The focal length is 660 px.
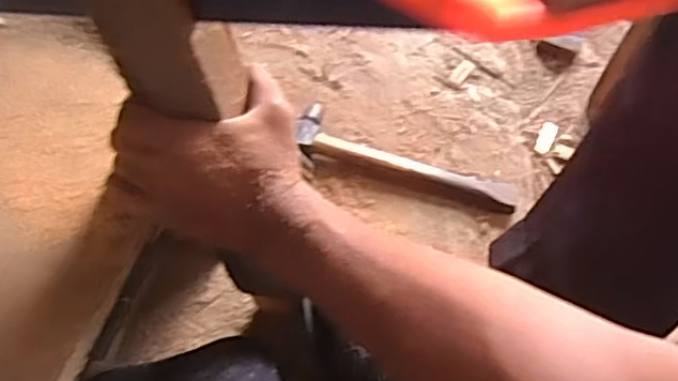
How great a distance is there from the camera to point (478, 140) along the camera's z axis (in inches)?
29.83

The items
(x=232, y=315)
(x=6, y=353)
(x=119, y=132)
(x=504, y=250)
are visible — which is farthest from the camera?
(x=232, y=315)

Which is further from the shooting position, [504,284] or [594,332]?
[504,284]

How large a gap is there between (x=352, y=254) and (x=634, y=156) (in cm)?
21.4

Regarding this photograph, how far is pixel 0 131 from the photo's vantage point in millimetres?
447

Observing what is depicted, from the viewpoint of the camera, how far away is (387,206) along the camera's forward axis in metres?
0.694

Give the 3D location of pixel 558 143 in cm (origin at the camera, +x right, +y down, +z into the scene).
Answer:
(26.8, -5.7, 80.0)

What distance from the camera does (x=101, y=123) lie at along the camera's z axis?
460 millimetres

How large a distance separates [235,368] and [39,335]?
0.158 meters

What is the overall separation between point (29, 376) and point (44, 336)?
2.3cm

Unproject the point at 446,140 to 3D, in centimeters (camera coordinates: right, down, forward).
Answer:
(12.3, -5.7, 74.9)

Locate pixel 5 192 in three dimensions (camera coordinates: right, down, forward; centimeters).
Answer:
(-21.3, 0.1, 42.0)

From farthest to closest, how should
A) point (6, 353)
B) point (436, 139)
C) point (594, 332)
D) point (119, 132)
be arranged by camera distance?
point (436, 139)
point (119, 132)
point (6, 353)
point (594, 332)

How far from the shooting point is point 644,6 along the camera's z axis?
24.9 centimetres

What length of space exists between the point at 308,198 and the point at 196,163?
0.227ft

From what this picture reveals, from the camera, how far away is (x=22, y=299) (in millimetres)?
383

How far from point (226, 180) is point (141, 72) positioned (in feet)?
0.255

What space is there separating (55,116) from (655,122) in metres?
0.405

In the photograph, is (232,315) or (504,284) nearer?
(504,284)

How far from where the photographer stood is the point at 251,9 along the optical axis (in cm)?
32.5

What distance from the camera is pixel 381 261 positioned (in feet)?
1.063

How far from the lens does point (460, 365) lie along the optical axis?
0.256 metres
